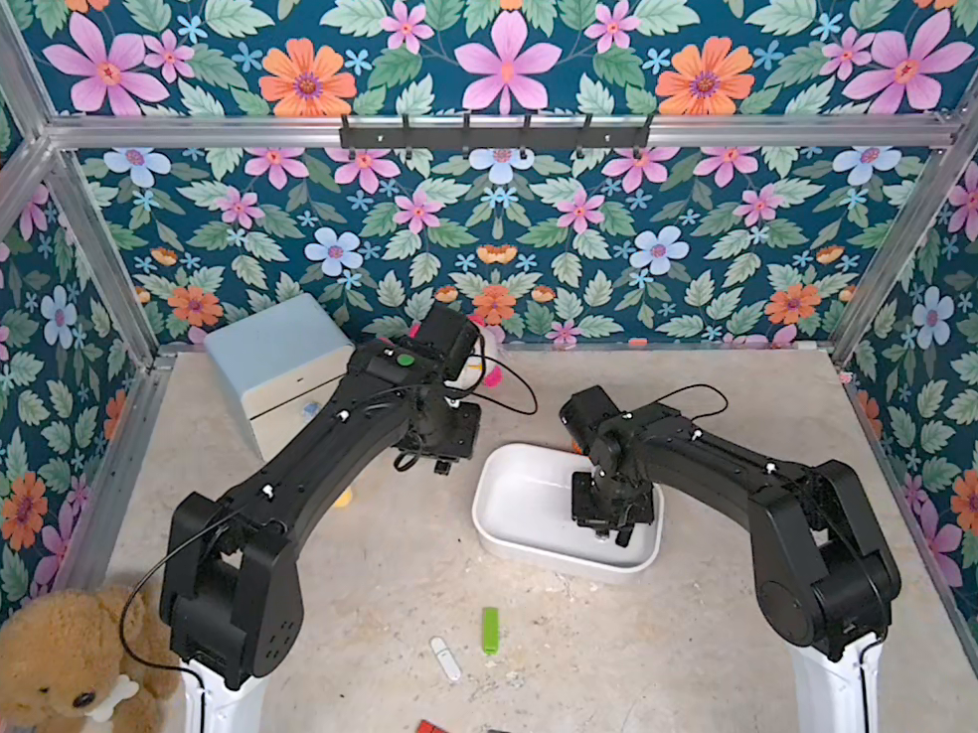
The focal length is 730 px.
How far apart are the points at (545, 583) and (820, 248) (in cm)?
67.4
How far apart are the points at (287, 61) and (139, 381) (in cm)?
61.6
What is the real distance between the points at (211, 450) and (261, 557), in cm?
66.0
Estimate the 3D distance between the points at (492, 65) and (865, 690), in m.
0.781
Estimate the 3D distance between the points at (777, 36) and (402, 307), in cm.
64.6
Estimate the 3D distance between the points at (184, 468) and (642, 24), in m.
0.865
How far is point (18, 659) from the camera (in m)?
0.691
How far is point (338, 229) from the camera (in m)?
1.097
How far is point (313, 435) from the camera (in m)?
0.590
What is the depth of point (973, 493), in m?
0.964
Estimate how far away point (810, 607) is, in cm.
55.5
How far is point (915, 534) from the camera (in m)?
1.059
